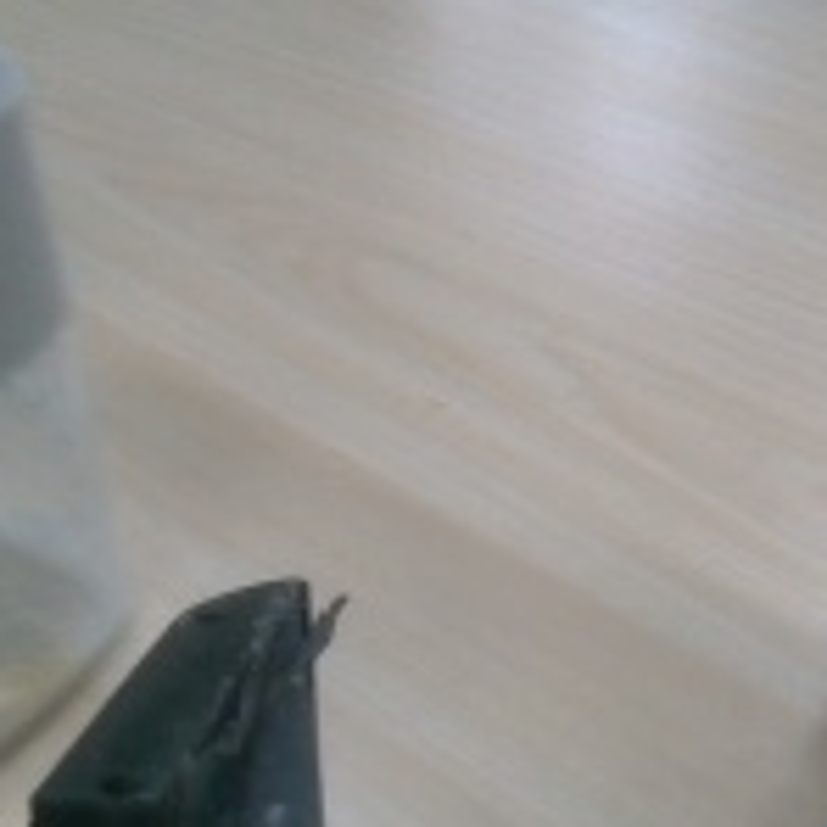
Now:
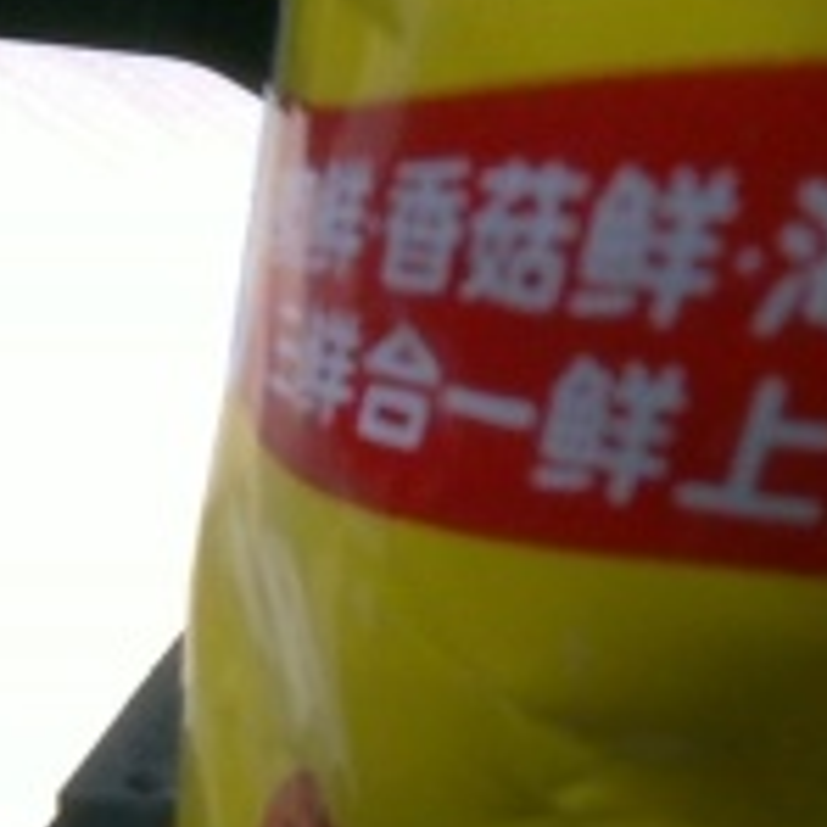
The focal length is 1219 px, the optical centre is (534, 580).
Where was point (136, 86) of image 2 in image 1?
out of view
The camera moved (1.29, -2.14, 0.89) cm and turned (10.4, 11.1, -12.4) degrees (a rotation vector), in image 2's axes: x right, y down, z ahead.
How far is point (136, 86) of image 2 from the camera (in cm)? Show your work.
Same point in image 1: out of view, so can't triangulate
Depth by eye ≈ 62.4 cm
